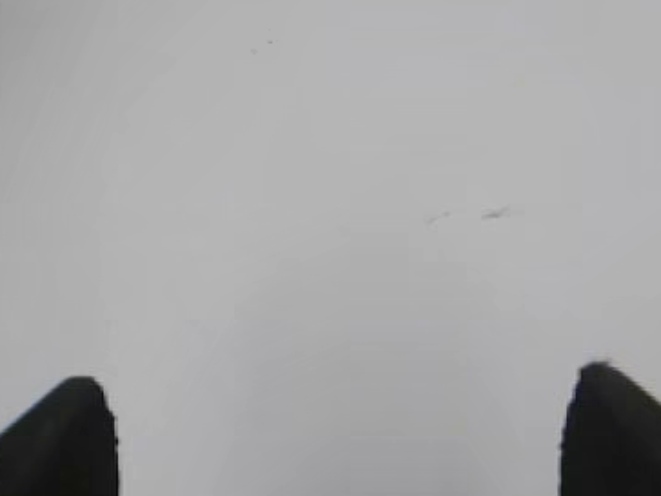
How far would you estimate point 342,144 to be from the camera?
1.351 ft

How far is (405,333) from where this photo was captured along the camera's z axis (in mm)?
357

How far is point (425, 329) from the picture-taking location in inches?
14.11

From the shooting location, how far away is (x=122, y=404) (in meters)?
0.336

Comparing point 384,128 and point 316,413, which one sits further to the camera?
point 384,128

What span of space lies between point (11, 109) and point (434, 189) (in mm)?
197

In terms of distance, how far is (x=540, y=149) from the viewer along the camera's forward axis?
1.360ft

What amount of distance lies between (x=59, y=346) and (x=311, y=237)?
111 mm

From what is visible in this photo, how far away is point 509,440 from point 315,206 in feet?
0.429

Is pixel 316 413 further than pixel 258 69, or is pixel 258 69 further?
pixel 258 69

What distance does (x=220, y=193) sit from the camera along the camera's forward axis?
0.393 m

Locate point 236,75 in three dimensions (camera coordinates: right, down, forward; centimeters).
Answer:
(-4.5, -8.4, 43.4)

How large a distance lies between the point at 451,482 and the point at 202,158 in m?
0.181

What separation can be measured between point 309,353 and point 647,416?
0.833ft

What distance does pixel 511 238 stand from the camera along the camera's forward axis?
1.264 feet

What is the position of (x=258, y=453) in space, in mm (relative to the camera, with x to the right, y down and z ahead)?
(-26, 75, 327)

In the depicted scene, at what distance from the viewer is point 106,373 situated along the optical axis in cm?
34.3

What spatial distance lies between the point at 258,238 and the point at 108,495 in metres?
0.268

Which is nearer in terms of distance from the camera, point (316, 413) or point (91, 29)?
point (316, 413)

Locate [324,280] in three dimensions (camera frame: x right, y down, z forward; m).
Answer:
(-0.003, 0.014, 0.370)

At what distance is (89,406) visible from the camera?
0.350 ft
